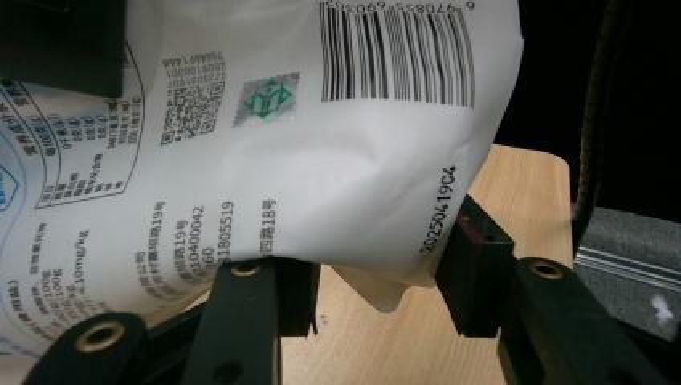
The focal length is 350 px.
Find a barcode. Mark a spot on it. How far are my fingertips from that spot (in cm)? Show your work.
Where the fingertips would meet: pixel (370, 216), depth ≈ 11.4 cm
Barcode: pixel (399, 55), depth ≈ 6.8 cm
Forward = object depth − fingertip depth = 6.8 − 11.4 = -4.6 cm
Right of the fingertips ≈ 0.2 cm
Down from the fingertips ≈ -3.4 cm
Straight-line distance = √(forward² + right² + down²) = √((-4.6)² + 0.2² + (-3.4)²) = 5.7 cm
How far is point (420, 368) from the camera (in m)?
0.188
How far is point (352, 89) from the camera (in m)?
0.068
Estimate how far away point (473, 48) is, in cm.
6.8
